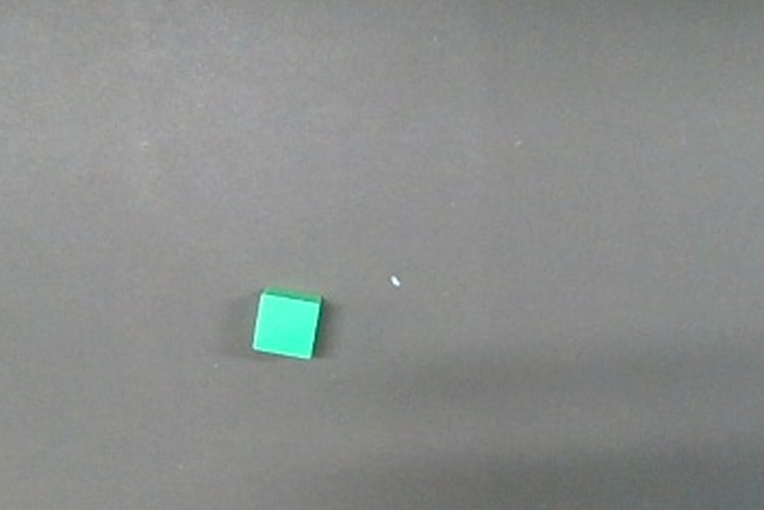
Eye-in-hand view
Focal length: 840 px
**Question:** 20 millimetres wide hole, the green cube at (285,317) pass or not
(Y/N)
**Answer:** N.

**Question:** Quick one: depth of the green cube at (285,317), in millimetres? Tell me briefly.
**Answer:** The range from the camera to the green cube at (285,317) is 518 millimetres.

